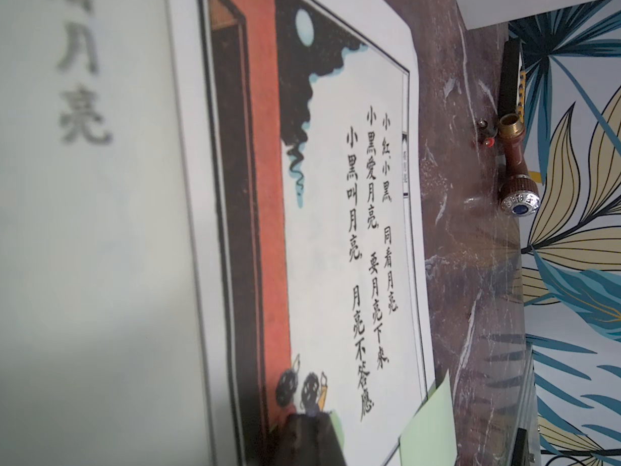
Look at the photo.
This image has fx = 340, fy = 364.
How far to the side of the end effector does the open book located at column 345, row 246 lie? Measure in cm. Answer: My estimate is 1.5 centimeters right.
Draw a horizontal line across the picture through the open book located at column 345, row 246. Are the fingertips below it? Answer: Yes.
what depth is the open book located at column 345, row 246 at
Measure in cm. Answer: It's roughly 12.4 centimeters from the lens.
